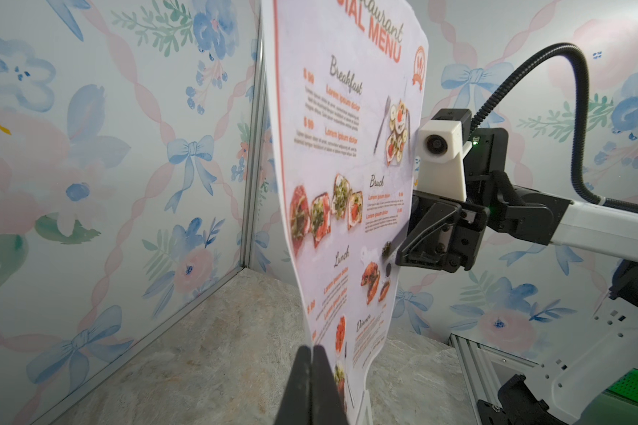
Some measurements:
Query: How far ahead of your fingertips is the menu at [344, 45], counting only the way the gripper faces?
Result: 6.4 centimetres.
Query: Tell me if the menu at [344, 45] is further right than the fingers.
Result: Yes.
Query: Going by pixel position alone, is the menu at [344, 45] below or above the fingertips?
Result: Above.
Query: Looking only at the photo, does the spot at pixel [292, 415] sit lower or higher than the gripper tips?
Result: Lower.
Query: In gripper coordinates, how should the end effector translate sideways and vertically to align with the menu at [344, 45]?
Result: Right 1.4 centimetres; up 10.3 centimetres.
